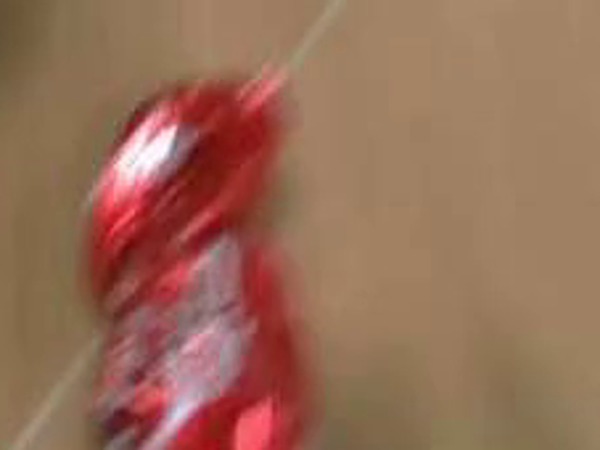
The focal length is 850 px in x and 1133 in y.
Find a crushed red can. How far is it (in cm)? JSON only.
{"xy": [204, 411], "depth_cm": 22.7}
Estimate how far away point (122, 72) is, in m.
0.332
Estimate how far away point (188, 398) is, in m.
0.227
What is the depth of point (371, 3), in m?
0.336
